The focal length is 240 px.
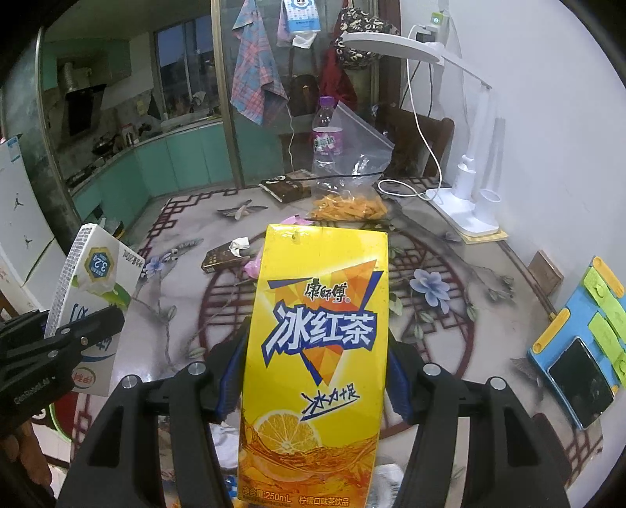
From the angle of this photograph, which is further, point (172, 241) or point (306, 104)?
point (306, 104)

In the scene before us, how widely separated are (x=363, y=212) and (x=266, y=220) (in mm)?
212

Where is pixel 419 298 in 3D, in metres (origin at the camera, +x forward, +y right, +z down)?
(0.349, 0.165, 0.055)

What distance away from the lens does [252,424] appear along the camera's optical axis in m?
0.08

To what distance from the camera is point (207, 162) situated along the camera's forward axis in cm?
226.3

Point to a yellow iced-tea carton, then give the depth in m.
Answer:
(317, 363), 0.086 m

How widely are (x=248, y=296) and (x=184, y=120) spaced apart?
9.566ft

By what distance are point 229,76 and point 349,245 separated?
108.0 cm

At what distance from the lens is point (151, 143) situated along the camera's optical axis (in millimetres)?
1923

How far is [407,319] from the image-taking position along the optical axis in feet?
1.06

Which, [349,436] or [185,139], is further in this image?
[185,139]

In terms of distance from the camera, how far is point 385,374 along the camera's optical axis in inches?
3.33

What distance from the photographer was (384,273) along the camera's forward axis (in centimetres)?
9.8

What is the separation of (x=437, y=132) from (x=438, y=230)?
0.39 m

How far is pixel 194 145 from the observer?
6.866 ft

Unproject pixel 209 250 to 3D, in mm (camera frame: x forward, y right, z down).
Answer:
(452, -209, -26)

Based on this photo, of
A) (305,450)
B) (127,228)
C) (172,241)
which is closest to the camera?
(305,450)

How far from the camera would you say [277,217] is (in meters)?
0.53
